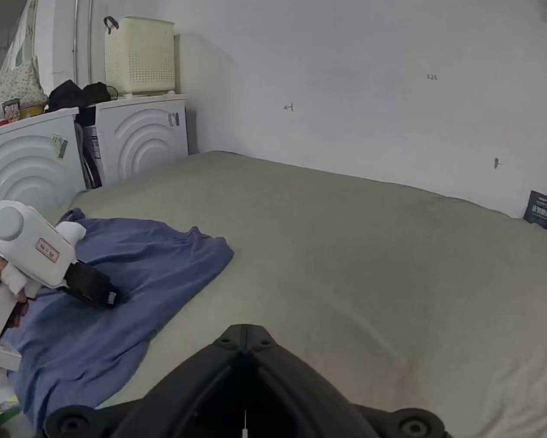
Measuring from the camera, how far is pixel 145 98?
996mm

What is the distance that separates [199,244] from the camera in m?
0.443

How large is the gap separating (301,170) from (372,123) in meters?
0.371

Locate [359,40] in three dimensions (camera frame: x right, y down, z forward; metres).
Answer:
(0.378, -0.744, 0.825)

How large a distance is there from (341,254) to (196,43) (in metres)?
1.445

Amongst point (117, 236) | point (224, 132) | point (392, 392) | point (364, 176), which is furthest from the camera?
point (224, 132)

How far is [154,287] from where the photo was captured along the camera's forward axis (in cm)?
34.0

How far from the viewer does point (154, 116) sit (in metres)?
1.072

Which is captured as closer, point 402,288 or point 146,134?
point 402,288

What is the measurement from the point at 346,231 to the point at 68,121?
1066 millimetres

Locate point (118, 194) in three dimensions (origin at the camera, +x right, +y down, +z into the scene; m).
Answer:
(-0.522, -0.085, 0.723)

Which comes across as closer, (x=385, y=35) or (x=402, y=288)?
(x=402, y=288)

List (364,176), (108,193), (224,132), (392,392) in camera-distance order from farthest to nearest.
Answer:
(224,132)
(364,176)
(108,193)
(392,392)

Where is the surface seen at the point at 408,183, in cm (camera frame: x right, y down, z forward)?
(58.2, -14.9, 96.0)

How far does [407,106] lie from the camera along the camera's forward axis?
33.38 inches

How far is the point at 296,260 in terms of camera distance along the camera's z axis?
1.425 ft

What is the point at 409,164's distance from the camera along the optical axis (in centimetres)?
93.2

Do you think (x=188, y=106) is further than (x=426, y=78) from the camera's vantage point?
Yes

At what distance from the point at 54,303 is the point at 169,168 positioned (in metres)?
0.829

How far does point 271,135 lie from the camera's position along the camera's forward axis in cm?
120.4

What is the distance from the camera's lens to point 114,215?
57.9cm

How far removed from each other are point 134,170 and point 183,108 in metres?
0.459

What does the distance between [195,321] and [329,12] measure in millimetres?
1218
